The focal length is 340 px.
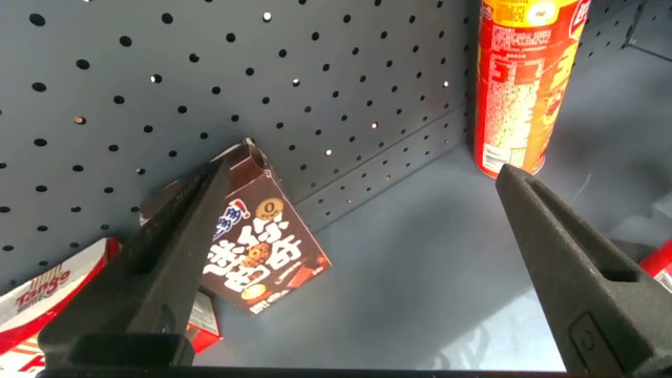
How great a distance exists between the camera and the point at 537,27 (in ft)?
0.749

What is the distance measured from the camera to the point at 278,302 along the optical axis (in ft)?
1.133

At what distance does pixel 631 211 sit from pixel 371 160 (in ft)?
0.767

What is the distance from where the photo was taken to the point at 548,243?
9.3 centimetres

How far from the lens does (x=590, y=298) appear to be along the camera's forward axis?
0.253ft

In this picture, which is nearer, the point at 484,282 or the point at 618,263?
the point at 618,263

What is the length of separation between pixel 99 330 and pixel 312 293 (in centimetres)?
29.0

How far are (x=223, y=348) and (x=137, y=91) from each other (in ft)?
0.809

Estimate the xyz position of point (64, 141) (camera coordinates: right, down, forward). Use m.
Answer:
(-0.165, -0.030, 0.209)

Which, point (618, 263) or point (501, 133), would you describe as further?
point (501, 133)

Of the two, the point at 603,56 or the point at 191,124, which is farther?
the point at 603,56

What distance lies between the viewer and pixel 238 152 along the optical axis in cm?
25.0

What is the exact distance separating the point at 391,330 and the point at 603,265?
0.787ft

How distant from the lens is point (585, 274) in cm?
7.9

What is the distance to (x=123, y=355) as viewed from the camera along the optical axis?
0.197 ft

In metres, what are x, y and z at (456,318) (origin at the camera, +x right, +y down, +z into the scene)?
(0.100, 0.107, 0.288)

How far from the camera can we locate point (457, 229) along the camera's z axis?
1.104ft

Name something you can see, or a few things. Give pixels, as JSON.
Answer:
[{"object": "red-and-white pack", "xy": [53, 305]}]
